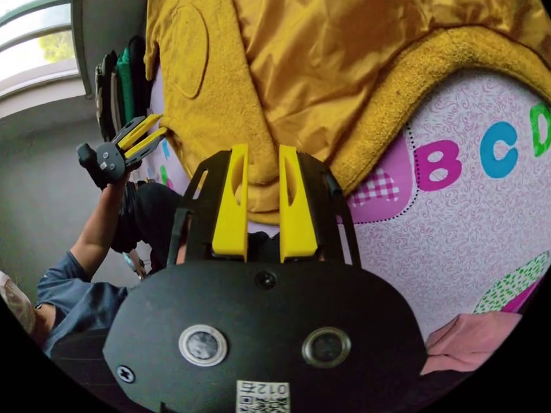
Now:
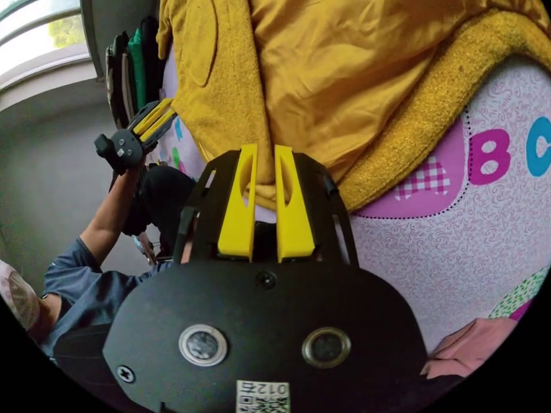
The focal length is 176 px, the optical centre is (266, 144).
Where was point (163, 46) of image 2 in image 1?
[149, 67]
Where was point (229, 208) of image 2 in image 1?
moved
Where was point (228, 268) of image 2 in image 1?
on the gripper
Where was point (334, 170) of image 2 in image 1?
hidden
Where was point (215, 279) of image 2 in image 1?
on the gripper
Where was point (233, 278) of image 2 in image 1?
on the gripper
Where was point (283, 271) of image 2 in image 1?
on the gripper
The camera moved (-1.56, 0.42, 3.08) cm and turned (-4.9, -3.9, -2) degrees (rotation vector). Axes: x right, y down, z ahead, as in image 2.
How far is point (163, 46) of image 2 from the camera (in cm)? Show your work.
Same point in image 1: (149, 67)
Lens distortion: too large to triangulate
Estimated depth ≈ 49.6 cm
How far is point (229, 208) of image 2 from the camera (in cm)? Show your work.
Same point in image 1: it moved, so can't triangulate
Estimated depth ≈ 7.3 cm
